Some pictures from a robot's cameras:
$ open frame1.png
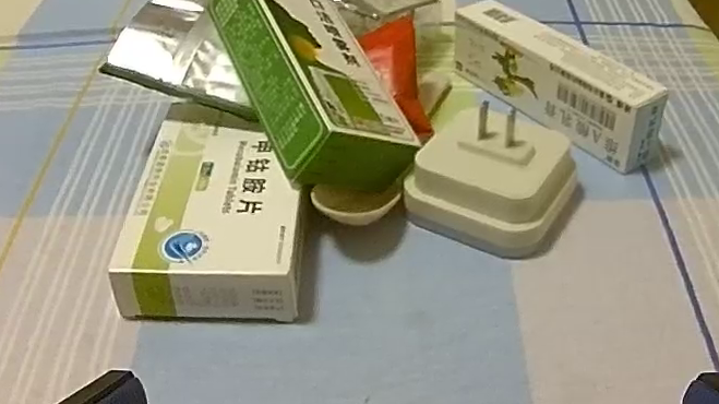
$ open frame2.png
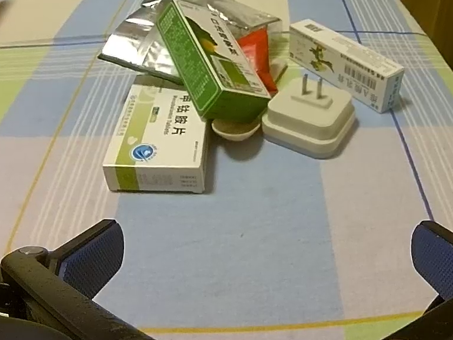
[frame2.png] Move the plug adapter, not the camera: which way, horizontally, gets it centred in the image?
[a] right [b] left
[b]
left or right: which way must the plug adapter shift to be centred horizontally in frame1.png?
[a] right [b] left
[b]
